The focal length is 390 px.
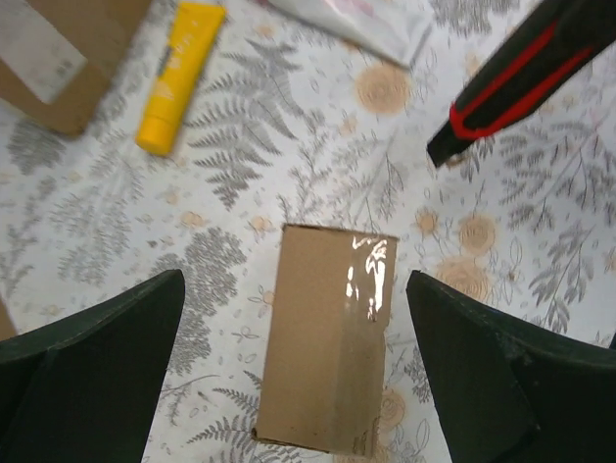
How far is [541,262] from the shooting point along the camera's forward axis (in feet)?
0.946

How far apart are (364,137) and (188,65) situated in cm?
16.2

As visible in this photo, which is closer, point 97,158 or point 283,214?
point 283,214

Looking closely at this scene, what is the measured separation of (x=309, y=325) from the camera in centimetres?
19.4

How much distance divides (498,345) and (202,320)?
256 mm

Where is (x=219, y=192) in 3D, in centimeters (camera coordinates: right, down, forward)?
(-7.4, -3.2, 32.1)

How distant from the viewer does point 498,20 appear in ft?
1.075

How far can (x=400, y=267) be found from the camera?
29.7cm

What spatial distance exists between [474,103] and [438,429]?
0.725ft

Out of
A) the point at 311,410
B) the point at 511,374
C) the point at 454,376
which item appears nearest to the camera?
the point at 511,374

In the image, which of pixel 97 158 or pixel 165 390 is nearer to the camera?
pixel 165 390

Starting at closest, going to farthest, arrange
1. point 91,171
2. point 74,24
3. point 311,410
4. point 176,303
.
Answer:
point 176,303
point 311,410
point 74,24
point 91,171

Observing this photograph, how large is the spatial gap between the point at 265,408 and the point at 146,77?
0.307 metres

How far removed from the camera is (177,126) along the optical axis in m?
0.323

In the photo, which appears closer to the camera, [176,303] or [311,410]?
[176,303]

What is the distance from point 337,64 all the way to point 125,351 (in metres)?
0.302

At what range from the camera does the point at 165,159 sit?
0.331 meters

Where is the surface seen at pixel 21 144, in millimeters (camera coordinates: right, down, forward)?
(-266, -81, 347)

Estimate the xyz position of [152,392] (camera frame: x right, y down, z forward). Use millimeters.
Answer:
(-48, 50, 117)

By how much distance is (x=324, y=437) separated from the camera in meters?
0.183

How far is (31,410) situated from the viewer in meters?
0.064

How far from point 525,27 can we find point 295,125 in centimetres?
19.5

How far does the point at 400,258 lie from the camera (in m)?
0.298
